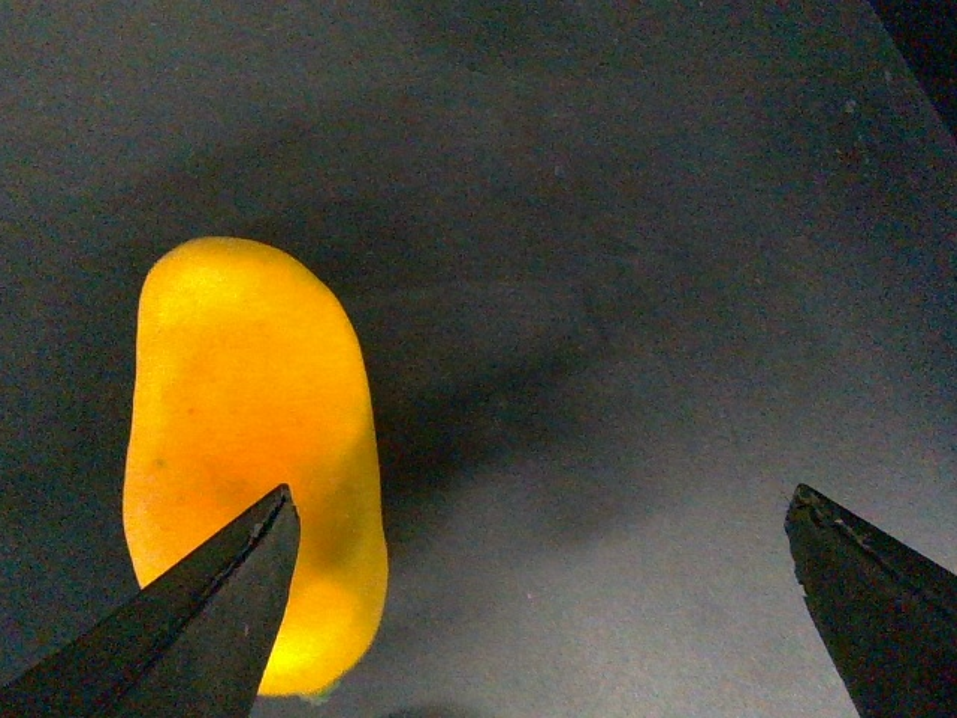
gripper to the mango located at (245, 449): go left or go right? left
